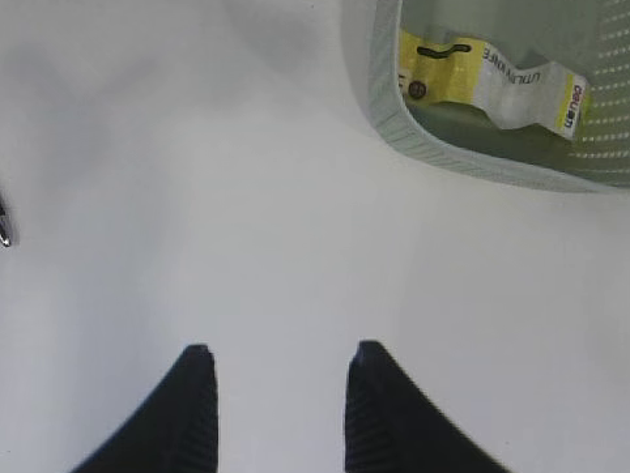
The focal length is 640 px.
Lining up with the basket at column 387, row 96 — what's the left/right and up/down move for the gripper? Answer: 5.4cm right, then 0.5cm up
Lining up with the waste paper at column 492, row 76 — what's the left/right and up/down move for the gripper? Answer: 12.4cm right, then 0.1cm up
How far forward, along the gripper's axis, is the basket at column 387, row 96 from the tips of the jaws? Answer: about 19.7cm
